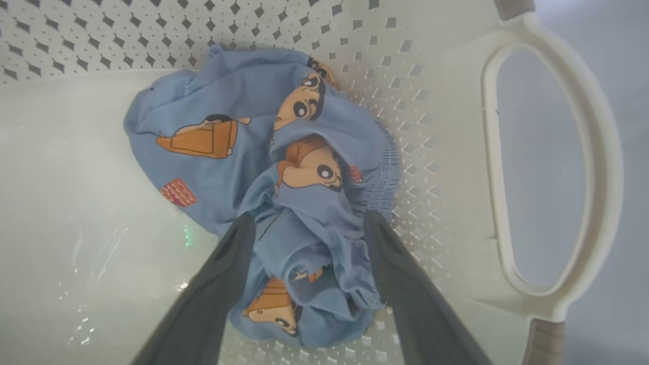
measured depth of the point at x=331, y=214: 0.118 m
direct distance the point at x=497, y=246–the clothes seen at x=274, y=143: 0.106 m
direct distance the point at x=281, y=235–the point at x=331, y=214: 0.023 m
